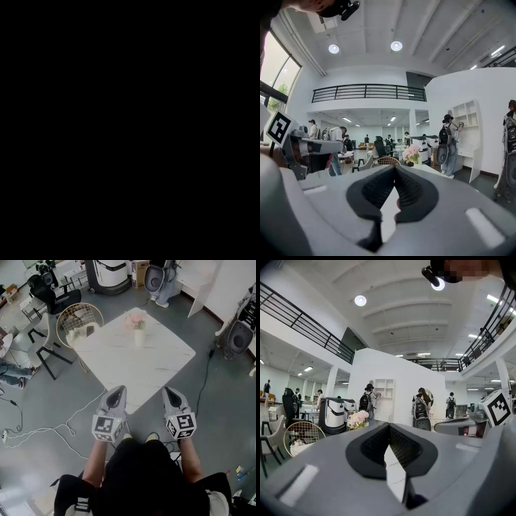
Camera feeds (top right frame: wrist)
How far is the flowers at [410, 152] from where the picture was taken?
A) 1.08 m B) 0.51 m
B
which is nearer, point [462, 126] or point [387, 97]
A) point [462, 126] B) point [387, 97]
A
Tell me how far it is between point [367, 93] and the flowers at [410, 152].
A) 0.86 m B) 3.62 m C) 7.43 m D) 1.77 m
B
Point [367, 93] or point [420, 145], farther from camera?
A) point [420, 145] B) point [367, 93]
B
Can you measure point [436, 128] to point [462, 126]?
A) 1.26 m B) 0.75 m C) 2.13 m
A
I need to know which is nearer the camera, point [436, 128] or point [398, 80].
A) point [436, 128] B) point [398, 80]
A
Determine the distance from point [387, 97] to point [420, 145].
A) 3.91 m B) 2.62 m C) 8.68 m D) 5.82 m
B
